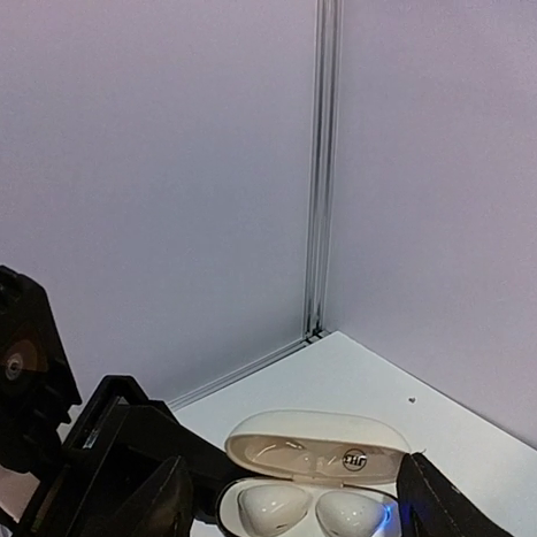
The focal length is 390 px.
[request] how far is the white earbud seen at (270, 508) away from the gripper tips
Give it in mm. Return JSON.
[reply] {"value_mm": 11}
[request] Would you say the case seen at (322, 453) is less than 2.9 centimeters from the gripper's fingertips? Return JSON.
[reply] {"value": true}
